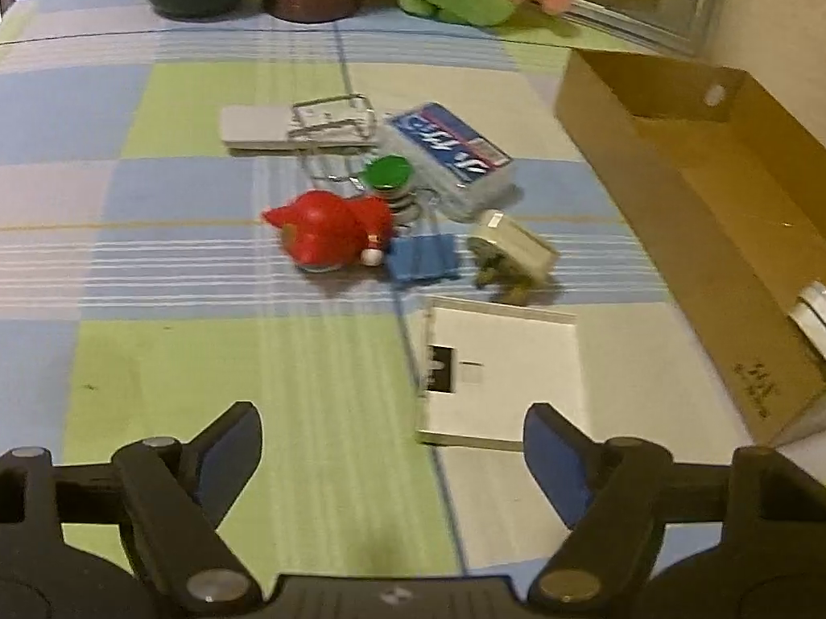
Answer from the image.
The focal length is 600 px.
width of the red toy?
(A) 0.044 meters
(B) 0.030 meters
A
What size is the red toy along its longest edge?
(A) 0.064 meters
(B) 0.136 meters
A
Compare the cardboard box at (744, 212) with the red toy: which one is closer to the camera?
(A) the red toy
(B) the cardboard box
A
